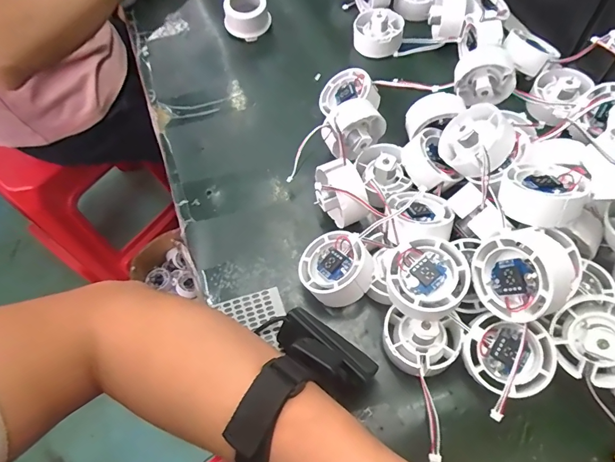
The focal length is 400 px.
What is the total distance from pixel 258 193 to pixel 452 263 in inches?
7.52

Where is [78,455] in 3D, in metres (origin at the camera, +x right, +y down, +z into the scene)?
(-0.561, 0.550, 0.986)

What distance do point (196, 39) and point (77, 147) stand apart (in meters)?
0.404

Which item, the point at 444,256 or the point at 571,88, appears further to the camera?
the point at 571,88

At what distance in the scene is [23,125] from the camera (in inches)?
26.67

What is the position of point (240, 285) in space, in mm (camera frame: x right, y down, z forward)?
(-56, 45, 332)

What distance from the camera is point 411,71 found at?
1.557 feet

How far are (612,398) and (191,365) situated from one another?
0.263m

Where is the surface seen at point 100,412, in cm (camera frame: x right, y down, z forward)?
(-52.6, 46.0, 101.9)

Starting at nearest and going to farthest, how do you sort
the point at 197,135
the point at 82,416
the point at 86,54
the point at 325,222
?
the point at 325,222 < the point at 197,135 < the point at 86,54 < the point at 82,416

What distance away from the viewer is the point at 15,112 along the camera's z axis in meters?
0.670

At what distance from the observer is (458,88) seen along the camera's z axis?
39.5cm

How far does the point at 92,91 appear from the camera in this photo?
27.55 inches

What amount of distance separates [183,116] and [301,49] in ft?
0.545

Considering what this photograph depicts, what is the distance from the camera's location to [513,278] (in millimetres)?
244

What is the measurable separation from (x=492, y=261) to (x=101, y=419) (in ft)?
3.586

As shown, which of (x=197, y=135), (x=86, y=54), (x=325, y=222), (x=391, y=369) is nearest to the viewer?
(x=391, y=369)

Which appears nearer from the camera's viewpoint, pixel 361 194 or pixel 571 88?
pixel 361 194

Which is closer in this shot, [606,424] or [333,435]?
[333,435]

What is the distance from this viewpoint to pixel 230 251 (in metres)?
0.345

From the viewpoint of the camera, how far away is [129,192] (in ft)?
4.619

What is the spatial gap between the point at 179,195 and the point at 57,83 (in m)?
0.445

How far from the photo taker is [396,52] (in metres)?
0.446
